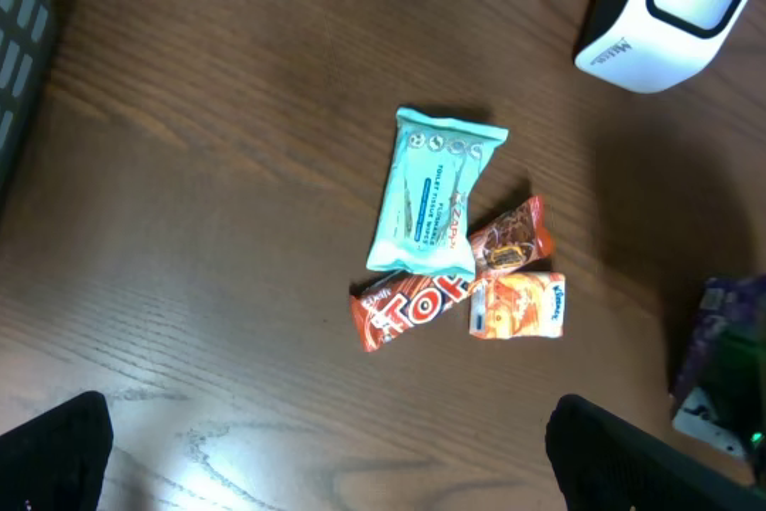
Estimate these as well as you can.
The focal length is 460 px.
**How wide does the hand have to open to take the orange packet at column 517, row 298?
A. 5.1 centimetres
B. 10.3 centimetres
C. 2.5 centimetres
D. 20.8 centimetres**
A. 5.1 centimetres

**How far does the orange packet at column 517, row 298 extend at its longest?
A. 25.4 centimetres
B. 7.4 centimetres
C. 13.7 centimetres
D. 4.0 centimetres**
B. 7.4 centimetres

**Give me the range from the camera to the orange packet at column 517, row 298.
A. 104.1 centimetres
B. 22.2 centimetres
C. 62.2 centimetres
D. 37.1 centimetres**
D. 37.1 centimetres

